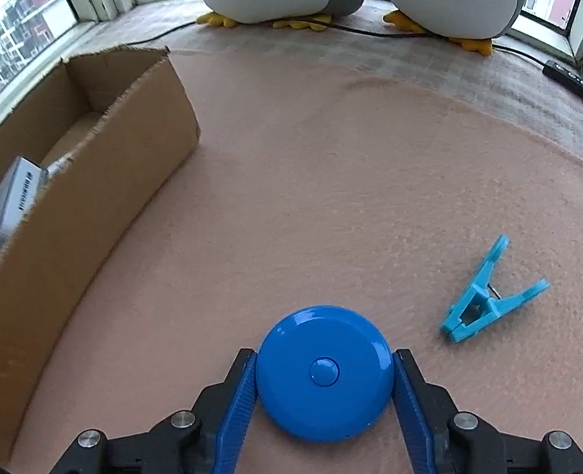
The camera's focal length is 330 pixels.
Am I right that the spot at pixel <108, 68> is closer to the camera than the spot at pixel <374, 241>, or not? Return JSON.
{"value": false}
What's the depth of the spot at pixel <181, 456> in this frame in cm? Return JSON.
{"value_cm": 6.1}
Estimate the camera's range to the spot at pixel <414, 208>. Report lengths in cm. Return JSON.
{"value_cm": 15.3}
